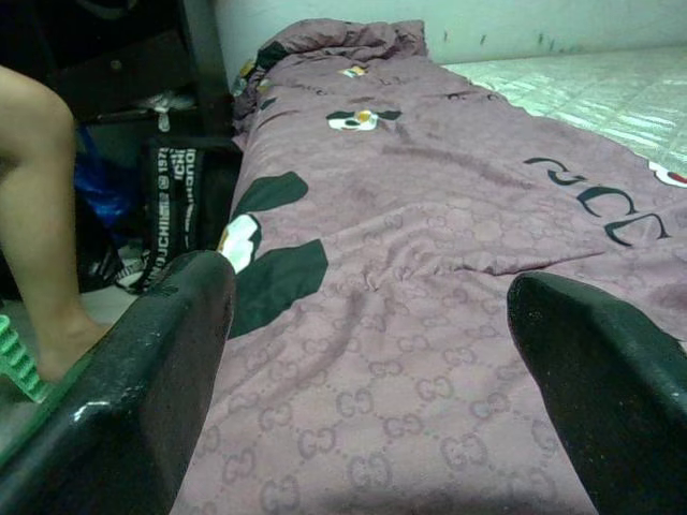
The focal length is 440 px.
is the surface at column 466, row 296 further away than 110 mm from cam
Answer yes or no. yes
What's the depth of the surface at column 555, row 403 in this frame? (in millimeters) 85 mm
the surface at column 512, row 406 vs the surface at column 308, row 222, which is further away the surface at column 308, row 222
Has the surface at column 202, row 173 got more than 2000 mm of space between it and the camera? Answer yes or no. no
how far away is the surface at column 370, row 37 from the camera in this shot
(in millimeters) 1249 mm
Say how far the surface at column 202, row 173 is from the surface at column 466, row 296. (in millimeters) 854 mm
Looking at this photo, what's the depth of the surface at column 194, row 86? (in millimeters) 1004 mm
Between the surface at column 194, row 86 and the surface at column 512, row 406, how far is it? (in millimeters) 1025 mm
